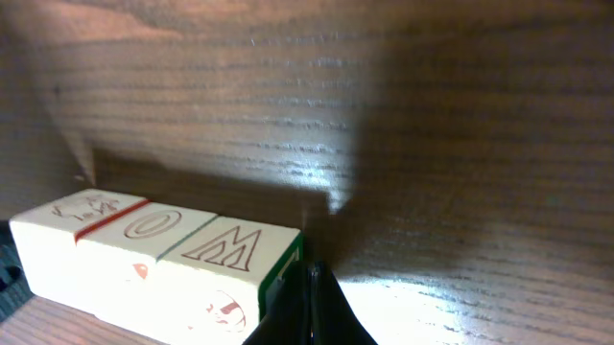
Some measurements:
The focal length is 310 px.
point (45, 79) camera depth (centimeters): 12.0
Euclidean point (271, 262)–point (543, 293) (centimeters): 7.1
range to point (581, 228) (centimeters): 7.2
